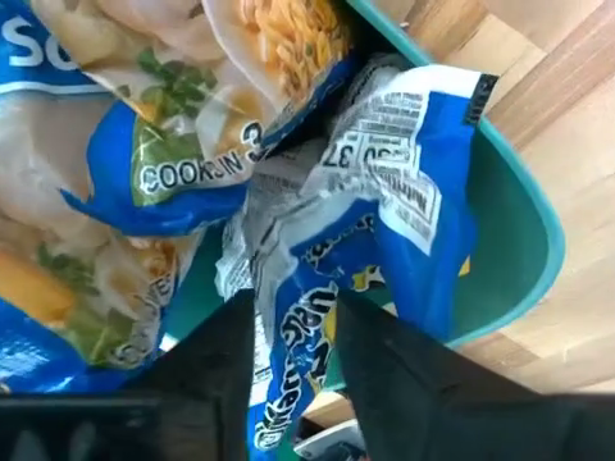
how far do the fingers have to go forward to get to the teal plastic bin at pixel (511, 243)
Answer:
0.9 centimetres
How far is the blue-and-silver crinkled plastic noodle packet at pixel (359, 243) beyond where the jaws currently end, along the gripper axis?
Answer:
0.7 centimetres
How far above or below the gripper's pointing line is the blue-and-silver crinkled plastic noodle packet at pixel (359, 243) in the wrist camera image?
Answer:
Up: 1.5 centimetres
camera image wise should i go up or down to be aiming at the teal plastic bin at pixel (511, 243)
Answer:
Up
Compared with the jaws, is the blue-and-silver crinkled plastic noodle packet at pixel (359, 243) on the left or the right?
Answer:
Right
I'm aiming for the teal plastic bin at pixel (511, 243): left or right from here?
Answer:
Right
